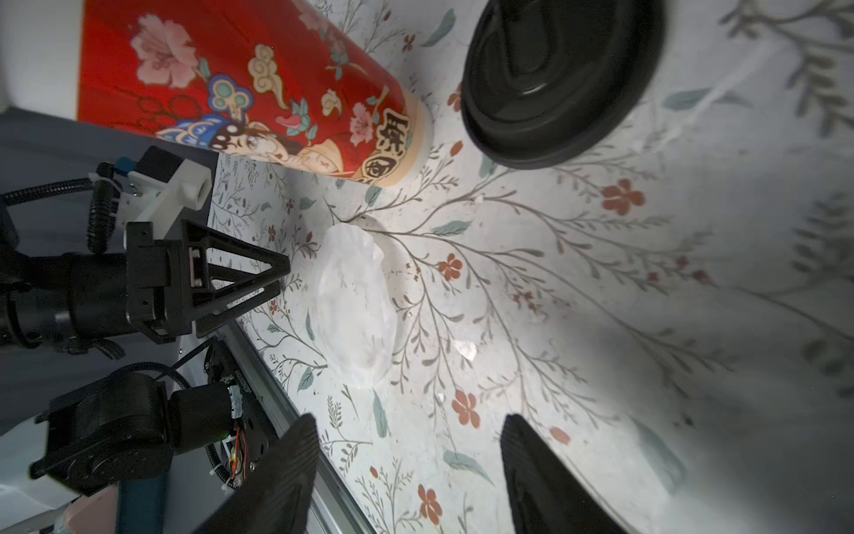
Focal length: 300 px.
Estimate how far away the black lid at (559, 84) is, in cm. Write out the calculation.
Real span ~ 8.1 cm
Opposite edges: (462, 84), (646, 84)
Span in pixels = 646 - 462 = 184 px
Distance = focal length * real span / span in pixels = 300 * 8.1 / 184 = 13.2 cm
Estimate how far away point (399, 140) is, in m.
0.173
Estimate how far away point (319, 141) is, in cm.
14.2
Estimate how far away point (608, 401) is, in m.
0.125
